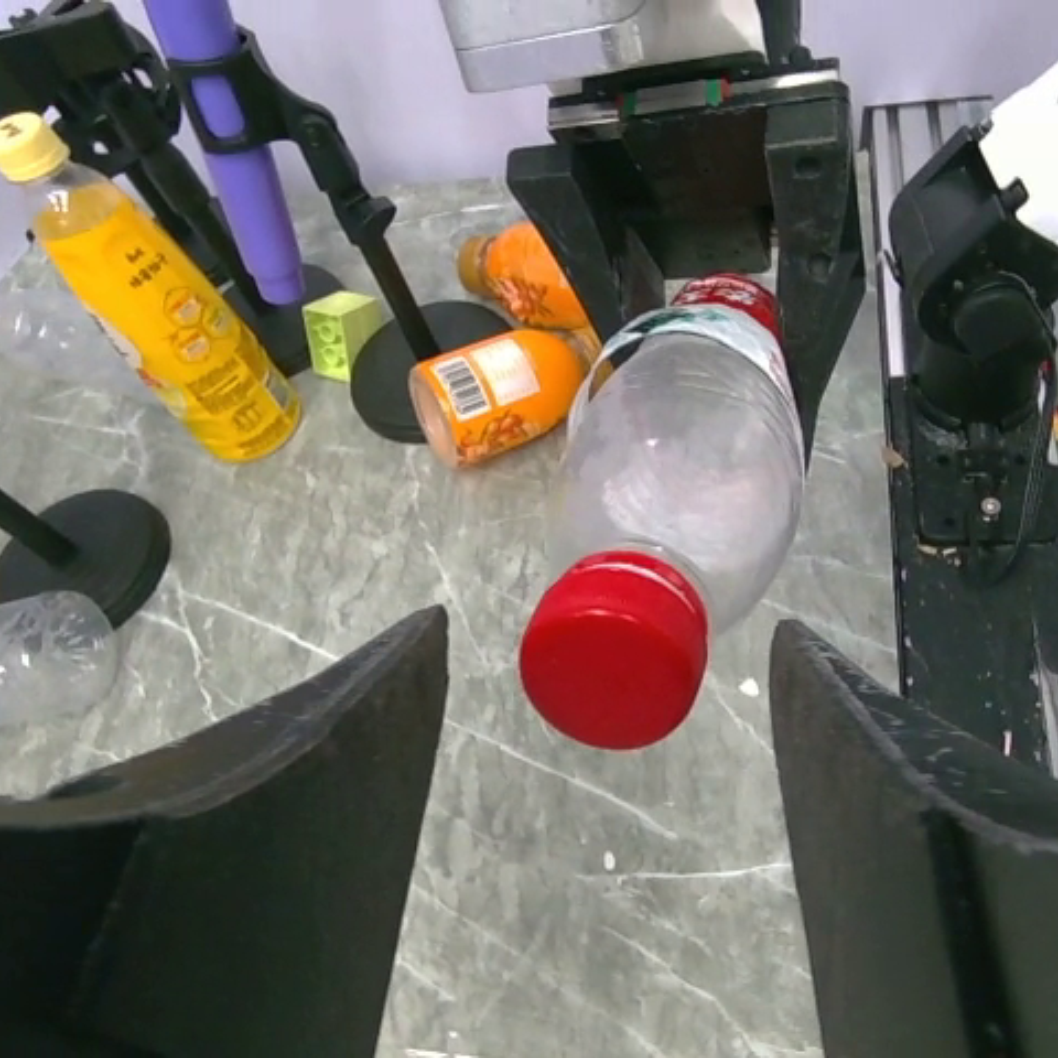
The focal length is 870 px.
<question>How wide should I open the fingers to get around the red cap? Use meters. Leave out the unit.</question>
<answer>0.030</answer>
<question>Measure the width of the green cube from the image. Use meters. Leave out the unit.</question>
<answer>0.042</answer>
<question>Jaw opening for the yellow bottle @ column 197, row 353? Use meters. Leave out the unit.</question>
<answer>0.054</answer>
